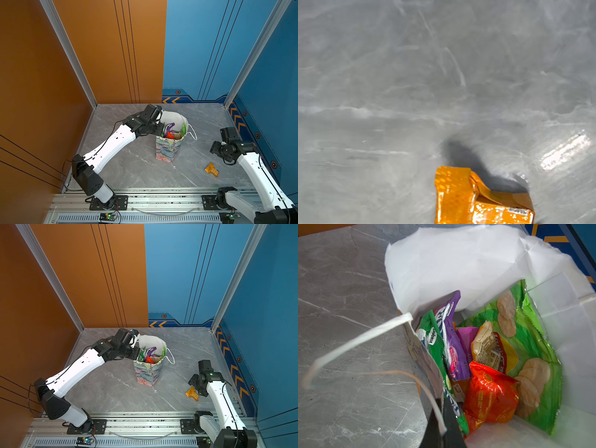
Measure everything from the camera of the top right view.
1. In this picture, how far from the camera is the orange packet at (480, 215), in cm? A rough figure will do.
15
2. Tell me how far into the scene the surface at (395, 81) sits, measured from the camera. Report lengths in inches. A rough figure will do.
6
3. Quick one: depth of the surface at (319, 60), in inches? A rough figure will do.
7
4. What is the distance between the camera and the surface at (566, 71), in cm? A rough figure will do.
14
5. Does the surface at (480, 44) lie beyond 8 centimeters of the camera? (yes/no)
Yes.
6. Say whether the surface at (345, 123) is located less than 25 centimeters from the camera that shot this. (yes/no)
Yes.
